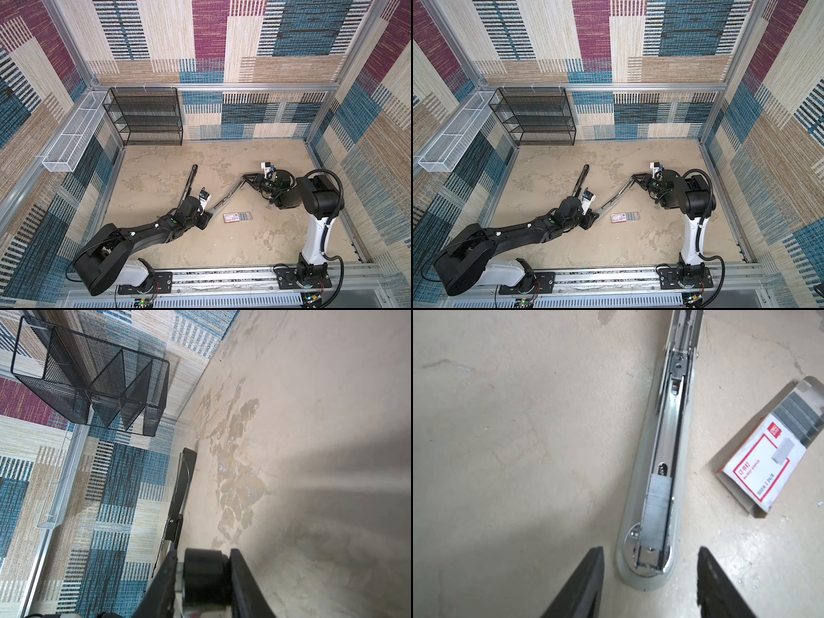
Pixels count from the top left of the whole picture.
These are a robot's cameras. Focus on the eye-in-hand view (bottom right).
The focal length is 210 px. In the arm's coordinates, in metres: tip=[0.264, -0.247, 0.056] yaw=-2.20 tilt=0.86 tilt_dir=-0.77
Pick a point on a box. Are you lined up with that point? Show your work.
Box: pixel (764, 465)
Spot straight below the gripper: (637, 553)
Offset right in the picture ≈ 0.092 m
Offset up in the picture ≈ 0.052 m
Picture right, in the arm's axes = (cos(yaw), sin(yaw)) = (cos(-2.20), sin(-2.20)) = (-0.589, -0.808)
Picture up, in the arm's axes = (-sin(yaw), cos(yaw)) = (0.808, -0.589)
Move = offset right * picture right + offset up * picture up = 0.092 * (-0.589, -0.808) + 0.052 * (0.808, -0.589) = (-0.012, -0.105) m
Goal = tip + move = (0.264, -0.247) + (-0.012, -0.105) = (0.252, -0.352) m
Distance to move = sqrt((-0.012)^2 + (-0.105)^2) = 0.106 m
Lined up (within 0.02 m)? 0.106 >= 0.02, so no
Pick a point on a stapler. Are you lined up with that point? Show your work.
Stapler: pixel (672, 439)
Spot straight below the gripper: (637, 553)
Offset right in the picture ≈ 0.024 m
Offset up in the picture ≈ 0.067 m
Picture right, in the arm's axes = (cos(yaw), sin(yaw)) = (cos(-2.20), sin(-2.20)) = (-0.589, -0.808)
Picture up, in the arm's axes = (-sin(yaw), cos(yaw)) = (0.808, -0.589)
Move = offset right * picture right + offset up * picture up = 0.024 * (-0.589, -0.808) + 0.067 * (0.808, -0.589) = (0.040, -0.059) m
Goal = tip + move = (0.264, -0.247) + (0.040, -0.059) = (0.304, -0.306) m
Distance to move = sqrt(0.040^2 + (-0.059)^2) = 0.071 m
Lined up (within 0.02 m)? 0.071 >= 0.02, so no
